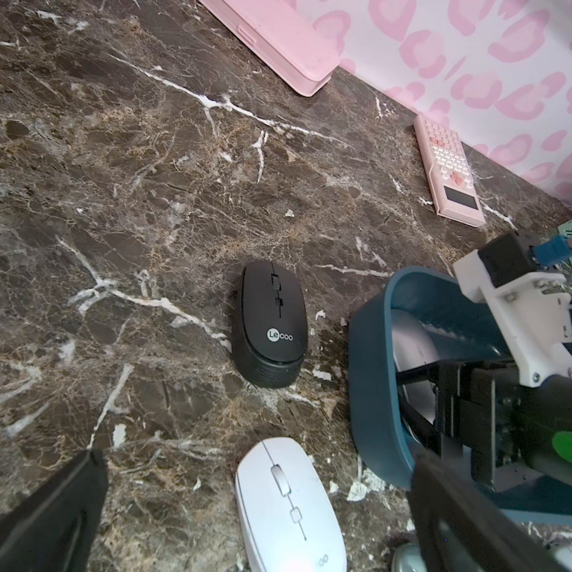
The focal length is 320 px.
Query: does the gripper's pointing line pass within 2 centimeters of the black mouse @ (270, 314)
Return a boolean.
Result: false
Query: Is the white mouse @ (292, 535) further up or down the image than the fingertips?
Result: down
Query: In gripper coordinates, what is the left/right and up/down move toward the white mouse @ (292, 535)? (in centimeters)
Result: right: 2.2 and down: 12.1
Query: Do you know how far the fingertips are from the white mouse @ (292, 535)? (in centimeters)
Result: 13.1
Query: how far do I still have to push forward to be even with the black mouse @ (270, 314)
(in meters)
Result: 0.141
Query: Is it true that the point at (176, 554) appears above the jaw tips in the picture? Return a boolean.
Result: false
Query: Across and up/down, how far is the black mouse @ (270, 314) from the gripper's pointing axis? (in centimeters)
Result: right: 1.1 and down: 3.8
